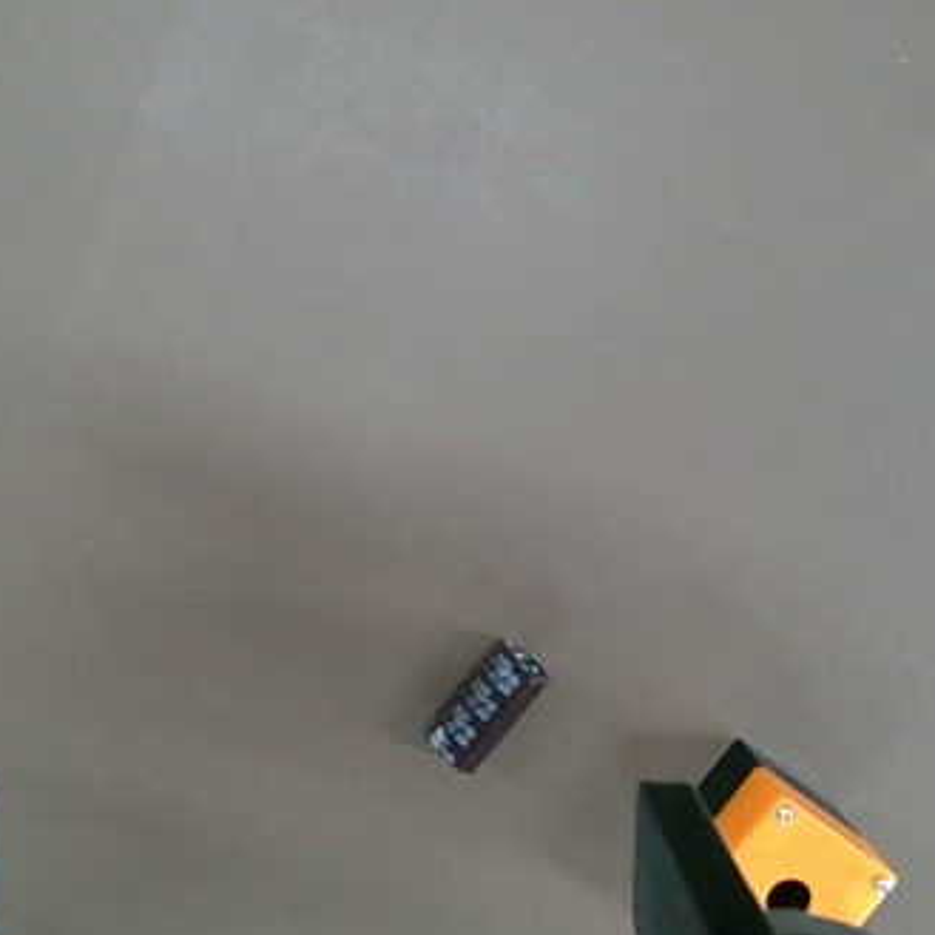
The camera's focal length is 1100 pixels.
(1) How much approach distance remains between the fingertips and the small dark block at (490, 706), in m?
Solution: Roughly 0.347 m.
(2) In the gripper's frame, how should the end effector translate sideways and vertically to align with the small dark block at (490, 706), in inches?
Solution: Right: 2.3 in, down: 4.8 in.
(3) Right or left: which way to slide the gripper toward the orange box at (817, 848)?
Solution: Right.
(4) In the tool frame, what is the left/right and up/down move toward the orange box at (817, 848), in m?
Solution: Right: 0.206 m, down: 0.180 m.
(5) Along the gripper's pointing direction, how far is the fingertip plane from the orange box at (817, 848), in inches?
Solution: Roughly 12.4 in.
